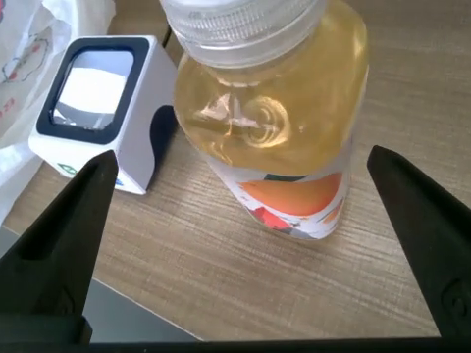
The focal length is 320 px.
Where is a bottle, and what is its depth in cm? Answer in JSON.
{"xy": [271, 108], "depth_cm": 8.9}
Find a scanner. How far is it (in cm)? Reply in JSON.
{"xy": [99, 98], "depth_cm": 24.3}
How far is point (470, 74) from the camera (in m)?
0.229
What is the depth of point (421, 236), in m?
0.088
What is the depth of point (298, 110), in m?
0.089
